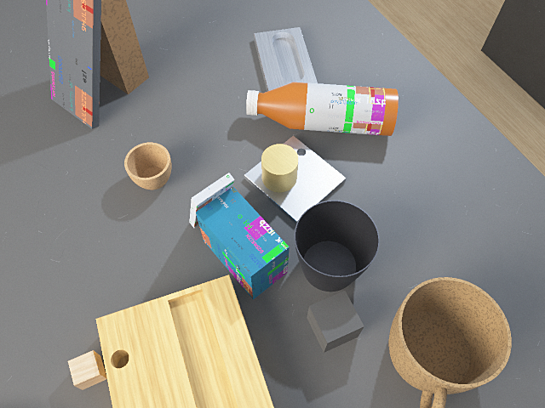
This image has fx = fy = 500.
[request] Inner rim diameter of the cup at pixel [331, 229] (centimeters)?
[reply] 8.0
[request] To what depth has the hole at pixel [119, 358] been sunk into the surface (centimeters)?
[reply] 2.5
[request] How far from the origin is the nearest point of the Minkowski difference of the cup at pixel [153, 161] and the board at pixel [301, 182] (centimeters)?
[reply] 8.5
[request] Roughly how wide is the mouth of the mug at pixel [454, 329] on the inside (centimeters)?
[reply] 9.1
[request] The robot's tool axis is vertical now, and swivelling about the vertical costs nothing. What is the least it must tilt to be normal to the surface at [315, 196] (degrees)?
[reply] 1
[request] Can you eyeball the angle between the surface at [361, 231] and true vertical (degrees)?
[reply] 9
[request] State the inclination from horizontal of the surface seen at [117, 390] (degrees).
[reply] 0
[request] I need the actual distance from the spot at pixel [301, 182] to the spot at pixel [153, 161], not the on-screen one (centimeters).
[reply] 18.0
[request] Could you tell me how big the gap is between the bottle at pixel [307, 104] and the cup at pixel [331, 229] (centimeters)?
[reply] 13.2
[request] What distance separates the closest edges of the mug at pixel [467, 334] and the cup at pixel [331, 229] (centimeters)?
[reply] 4.3
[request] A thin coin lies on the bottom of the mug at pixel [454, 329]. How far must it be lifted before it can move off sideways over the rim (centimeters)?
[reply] 7.5
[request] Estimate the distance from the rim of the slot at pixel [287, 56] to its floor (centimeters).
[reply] 1.0
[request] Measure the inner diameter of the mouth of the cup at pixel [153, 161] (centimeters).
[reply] 4.6
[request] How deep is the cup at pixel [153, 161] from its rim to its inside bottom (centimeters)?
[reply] 3.5
